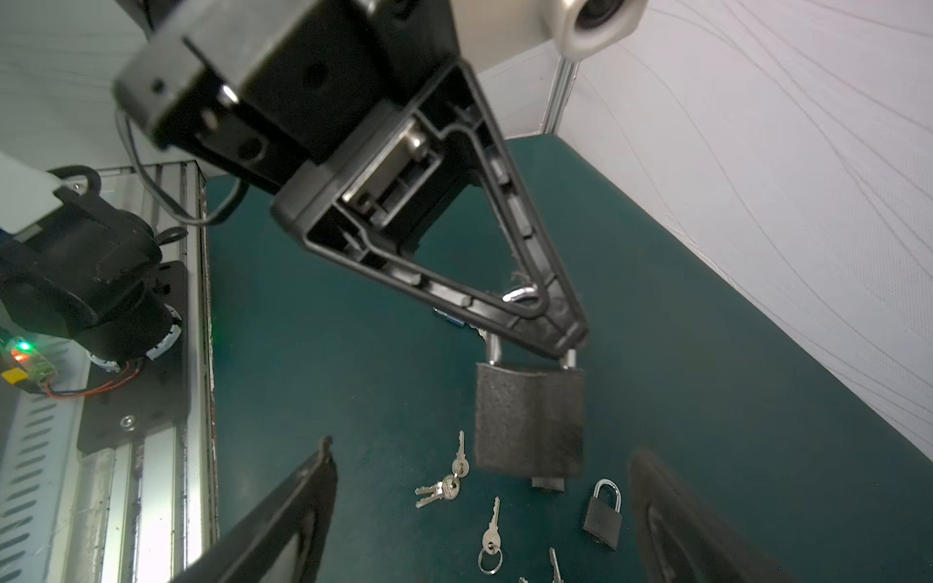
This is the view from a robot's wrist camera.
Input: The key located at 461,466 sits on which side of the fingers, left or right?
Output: Left.
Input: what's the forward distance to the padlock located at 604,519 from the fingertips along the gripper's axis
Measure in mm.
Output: 111 mm.
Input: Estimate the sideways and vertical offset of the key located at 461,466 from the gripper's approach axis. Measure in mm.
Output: 19 mm to the left; 201 mm down.
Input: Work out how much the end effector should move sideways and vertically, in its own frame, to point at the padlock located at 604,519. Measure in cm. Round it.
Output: 11 cm to the right; 22 cm down.
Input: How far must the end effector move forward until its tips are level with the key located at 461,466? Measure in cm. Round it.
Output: 14 cm.
